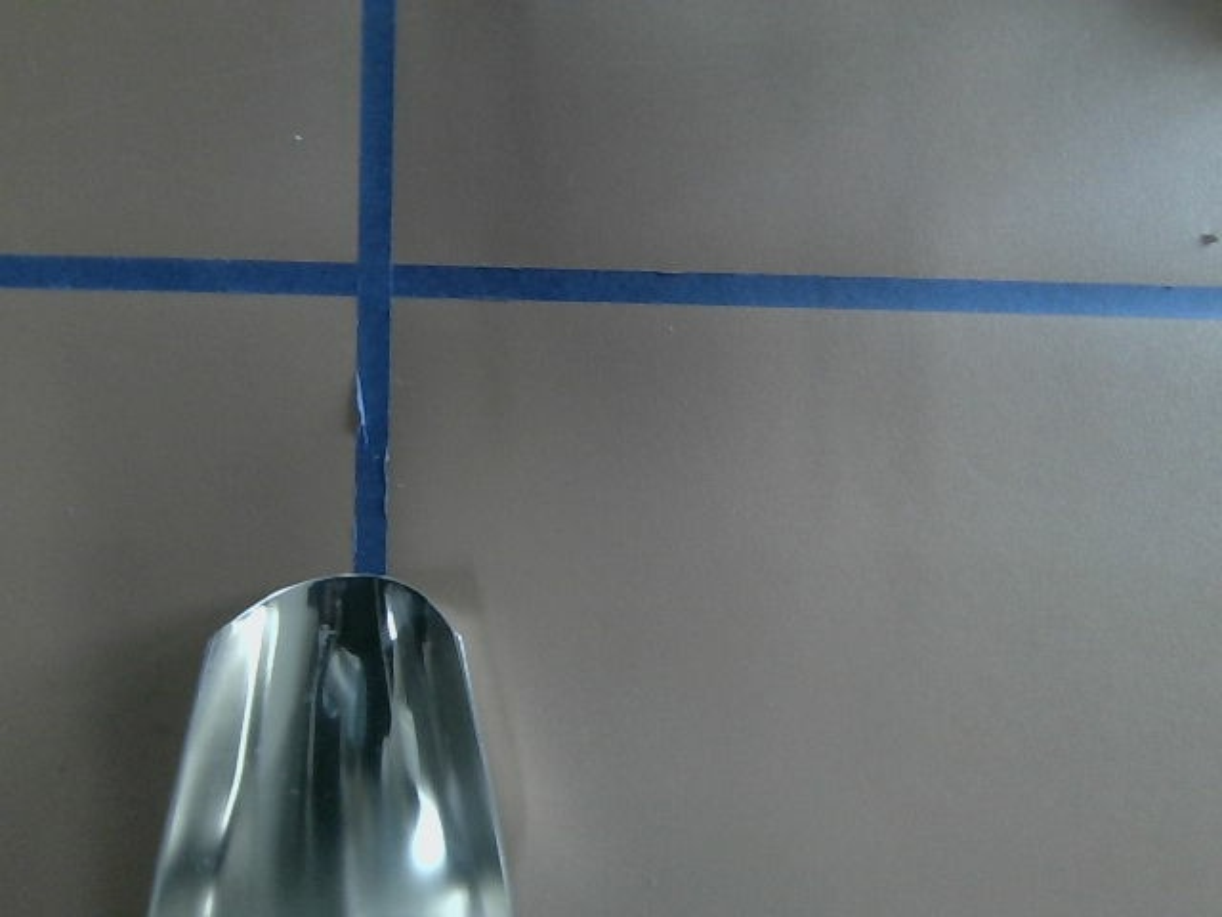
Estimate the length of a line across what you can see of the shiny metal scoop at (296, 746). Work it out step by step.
True span ~ 8.1 cm
Opposite edges: (186, 746), (480, 746)
Apparent span = 480 - 186 = 294 px
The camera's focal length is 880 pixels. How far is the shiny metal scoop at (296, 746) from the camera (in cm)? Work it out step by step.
Distance = focal length * true span / apparent span = 880 * 8.1 / 294 = 24.2 cm
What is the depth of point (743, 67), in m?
0.271
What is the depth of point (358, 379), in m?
0.269
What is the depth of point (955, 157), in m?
0.276
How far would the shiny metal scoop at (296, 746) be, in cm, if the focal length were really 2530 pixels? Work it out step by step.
Distance = focal length * true span / apparent span = 2530 * 8.1 / 294 = 69.7 cm
